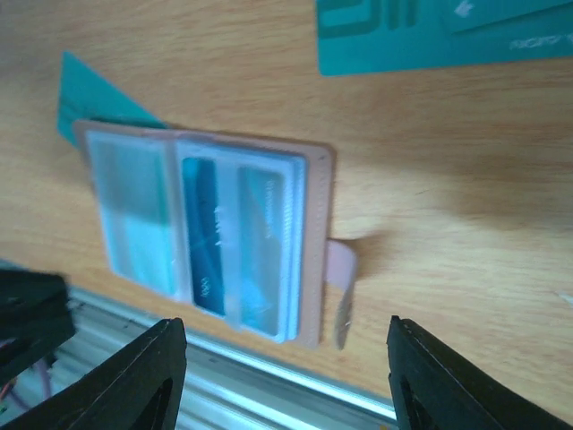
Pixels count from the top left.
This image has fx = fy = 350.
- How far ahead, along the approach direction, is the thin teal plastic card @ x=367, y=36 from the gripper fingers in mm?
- 66 mm.
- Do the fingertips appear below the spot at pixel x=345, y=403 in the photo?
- No.
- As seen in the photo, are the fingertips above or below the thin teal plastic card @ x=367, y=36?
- Below.
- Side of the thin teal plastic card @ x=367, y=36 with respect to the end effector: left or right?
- Right.
